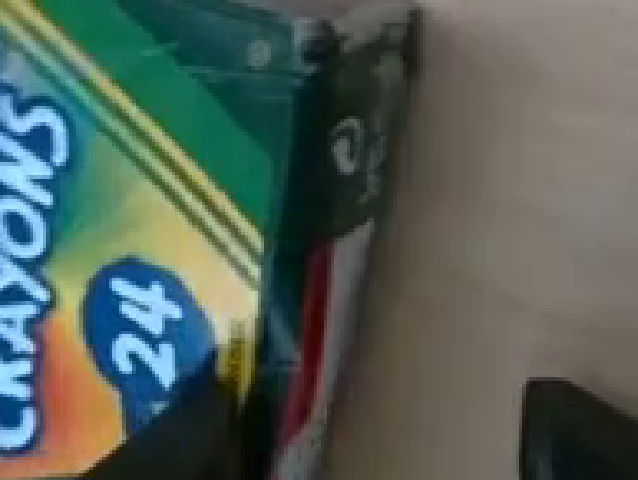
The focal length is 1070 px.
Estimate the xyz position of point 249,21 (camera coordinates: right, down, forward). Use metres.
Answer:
(-0.006, -0.019, 0.095)

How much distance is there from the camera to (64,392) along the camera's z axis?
0.112 m

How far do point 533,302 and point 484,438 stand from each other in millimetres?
16

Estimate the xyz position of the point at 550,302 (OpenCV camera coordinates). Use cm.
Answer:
(2.4, 0.6, 11.0)

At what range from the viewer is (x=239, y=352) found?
10.1 centimetres

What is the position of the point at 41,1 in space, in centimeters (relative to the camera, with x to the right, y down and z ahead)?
(-2.7, -2.4, 10.6)

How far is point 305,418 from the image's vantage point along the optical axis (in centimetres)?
11.2

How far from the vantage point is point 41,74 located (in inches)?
4.21

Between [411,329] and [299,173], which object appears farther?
[411,329]

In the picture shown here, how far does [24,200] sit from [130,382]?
0.022 metres

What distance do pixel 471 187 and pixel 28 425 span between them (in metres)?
0.054

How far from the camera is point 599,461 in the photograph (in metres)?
0.086

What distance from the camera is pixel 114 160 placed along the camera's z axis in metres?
0.104

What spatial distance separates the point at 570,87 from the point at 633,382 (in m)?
0.030

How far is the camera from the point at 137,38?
0.330 feet

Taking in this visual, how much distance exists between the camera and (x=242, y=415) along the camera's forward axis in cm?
10.2

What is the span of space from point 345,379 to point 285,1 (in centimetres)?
4.3

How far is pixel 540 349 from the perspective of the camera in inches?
4.39
